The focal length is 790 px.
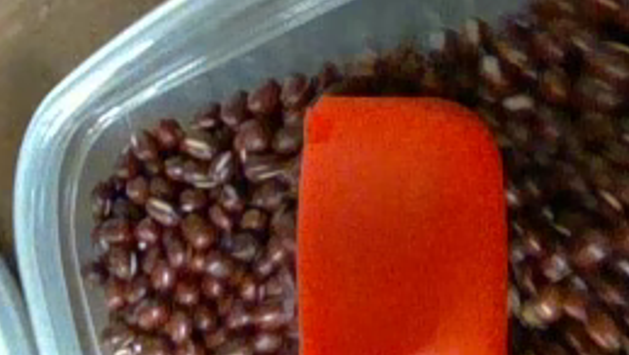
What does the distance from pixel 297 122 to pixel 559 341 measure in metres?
0.064

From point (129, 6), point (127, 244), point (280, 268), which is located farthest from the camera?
point (129, 6)

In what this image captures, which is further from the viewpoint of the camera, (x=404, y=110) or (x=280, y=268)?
(x=280, y=268)

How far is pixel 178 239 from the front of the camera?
172 millimetres

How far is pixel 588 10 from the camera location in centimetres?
12.7

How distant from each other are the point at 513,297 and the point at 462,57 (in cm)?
4.3

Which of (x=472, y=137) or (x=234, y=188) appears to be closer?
(x=472, y=137)

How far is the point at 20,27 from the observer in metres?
0.324

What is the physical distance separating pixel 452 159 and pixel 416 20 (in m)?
0.027

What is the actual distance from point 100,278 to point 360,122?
8.7 cm

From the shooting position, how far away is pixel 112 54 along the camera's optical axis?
16.0 cm

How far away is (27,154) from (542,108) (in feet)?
0.365

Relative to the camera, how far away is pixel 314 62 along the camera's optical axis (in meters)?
0.155

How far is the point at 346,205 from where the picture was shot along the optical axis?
12.2cm

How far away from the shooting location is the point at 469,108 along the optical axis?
0.139 metres

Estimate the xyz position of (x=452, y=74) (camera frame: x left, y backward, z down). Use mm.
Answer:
(-25, -143, -18)

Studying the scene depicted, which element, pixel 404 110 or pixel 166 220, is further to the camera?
pixel 166 220

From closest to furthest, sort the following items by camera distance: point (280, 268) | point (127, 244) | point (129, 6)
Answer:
1. point (280, 268)
2. point (127, 244)
3. point (129, 6)

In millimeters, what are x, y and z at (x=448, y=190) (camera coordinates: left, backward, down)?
(-21, -124, 2)

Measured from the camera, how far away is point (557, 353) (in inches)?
5.26

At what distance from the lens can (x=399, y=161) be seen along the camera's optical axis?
0.410 ft

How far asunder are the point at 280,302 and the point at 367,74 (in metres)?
0.048

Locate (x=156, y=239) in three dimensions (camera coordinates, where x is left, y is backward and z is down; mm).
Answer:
(35, -176, 14)
